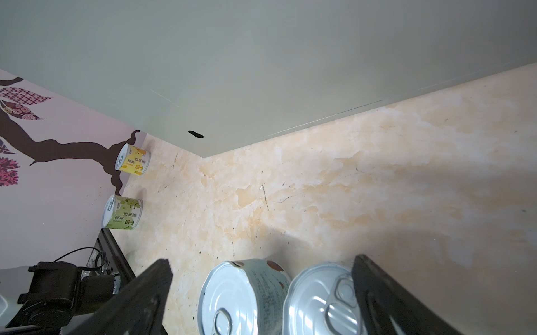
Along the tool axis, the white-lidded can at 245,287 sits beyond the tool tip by 0.034 m.
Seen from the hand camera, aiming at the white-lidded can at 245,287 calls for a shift down.
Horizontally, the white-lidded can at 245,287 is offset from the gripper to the left.
